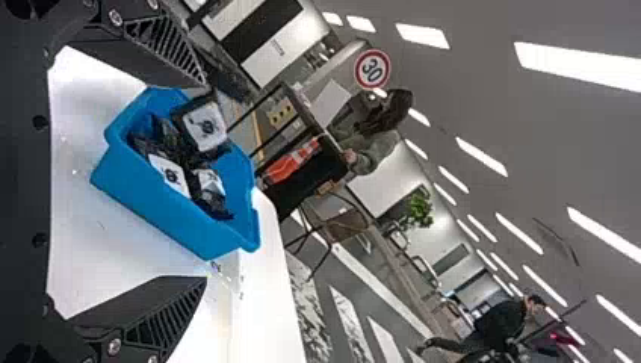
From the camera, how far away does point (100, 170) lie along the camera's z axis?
1.189 feet

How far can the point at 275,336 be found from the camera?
1.587 ft

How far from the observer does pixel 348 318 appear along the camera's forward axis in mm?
2969

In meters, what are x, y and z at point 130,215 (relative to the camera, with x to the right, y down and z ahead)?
(-0.236, 0.043, 0.396)

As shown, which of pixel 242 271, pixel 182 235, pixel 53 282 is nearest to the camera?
pixel 53 282

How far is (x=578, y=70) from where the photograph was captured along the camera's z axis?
235.9 cm

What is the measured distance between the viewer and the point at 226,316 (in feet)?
1.383

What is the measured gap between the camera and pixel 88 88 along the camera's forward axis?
1.626 ft

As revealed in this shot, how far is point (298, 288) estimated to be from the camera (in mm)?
2568

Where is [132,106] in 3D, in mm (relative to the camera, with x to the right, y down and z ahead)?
(-243, -93, 410)

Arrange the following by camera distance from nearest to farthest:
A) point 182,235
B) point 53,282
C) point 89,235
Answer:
point 53,282 → point 89,235 → point 182,235

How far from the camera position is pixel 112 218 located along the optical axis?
14.48 inches

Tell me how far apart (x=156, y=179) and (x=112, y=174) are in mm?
48

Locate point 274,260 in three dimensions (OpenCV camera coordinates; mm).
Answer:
(-102, 163, 664)

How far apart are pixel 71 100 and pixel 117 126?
15.9cm

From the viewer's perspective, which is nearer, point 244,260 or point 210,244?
point 210,244

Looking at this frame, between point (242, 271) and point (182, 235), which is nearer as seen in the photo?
point (182, 235)

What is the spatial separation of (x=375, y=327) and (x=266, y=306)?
3240mm

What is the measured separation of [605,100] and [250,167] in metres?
2.921

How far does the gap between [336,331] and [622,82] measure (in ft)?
8.663

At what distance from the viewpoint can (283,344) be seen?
48.7 centimetres

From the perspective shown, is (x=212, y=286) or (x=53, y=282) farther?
(x=212, y=286)

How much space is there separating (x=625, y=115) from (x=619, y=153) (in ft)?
1.311
